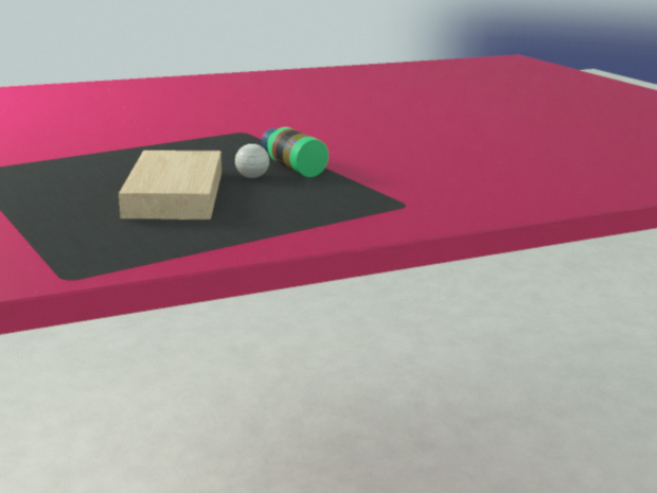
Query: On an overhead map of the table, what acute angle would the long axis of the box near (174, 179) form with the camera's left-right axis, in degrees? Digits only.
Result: 87
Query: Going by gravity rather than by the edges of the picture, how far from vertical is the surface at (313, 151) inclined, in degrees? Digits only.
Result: 0
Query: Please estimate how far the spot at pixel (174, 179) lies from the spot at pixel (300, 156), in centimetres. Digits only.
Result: 16.4
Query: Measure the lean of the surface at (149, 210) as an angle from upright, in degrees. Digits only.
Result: 0
